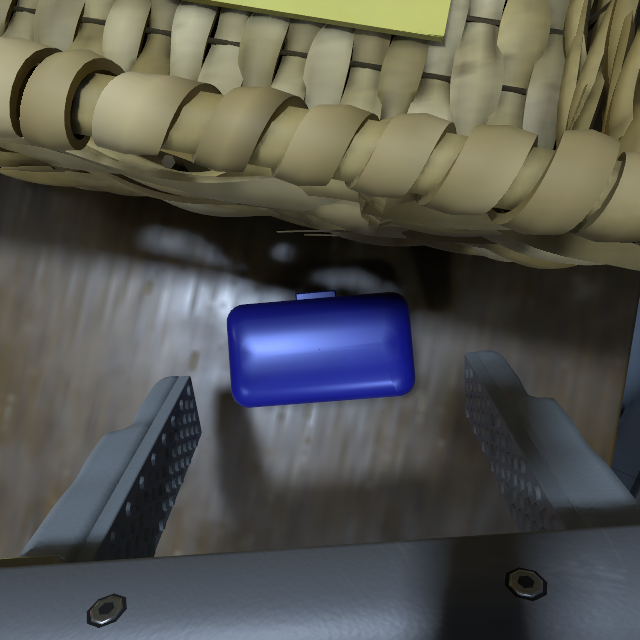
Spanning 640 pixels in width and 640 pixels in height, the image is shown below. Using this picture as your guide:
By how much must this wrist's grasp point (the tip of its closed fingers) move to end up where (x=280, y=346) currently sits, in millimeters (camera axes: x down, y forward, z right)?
(-13, 19, -16)

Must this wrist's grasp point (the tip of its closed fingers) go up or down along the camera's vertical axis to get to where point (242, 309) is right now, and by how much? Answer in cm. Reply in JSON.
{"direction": "up", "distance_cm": 2.5}

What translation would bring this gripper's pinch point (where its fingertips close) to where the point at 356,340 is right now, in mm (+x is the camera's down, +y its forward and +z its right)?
(-15, 18, 9)

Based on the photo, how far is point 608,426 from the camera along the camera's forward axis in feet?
0.63

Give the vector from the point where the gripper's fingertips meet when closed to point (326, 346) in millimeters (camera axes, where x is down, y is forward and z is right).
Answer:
(-13, 18, -1)

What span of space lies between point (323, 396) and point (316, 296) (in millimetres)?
34

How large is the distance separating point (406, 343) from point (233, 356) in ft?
0.19

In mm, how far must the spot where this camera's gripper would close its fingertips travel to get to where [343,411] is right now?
37

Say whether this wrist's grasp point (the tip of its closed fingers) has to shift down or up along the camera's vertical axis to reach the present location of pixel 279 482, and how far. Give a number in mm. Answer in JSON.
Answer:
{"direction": "down", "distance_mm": 36}

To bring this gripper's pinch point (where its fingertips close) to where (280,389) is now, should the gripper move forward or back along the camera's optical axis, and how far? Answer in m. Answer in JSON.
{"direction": "forward", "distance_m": 0.019}

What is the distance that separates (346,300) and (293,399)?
0.123ft

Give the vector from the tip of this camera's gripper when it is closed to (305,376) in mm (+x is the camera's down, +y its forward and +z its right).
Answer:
(-3, 18, -7)

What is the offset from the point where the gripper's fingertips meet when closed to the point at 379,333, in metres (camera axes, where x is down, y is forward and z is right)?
(-0.017, 0.018, 0.017)

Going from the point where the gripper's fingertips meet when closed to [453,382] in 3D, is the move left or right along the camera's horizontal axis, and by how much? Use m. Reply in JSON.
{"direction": "right", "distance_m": 0.045}

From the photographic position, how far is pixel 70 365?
20.4 cm

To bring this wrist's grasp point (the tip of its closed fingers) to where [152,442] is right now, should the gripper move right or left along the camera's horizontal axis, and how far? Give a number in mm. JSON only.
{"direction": "left", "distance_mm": 41}

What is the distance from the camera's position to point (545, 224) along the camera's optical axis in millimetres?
72

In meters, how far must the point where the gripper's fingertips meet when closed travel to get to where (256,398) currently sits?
0.03

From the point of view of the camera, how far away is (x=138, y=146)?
3.04 inches

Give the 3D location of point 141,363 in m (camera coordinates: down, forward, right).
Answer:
(0.016, 0.203, -0.066)
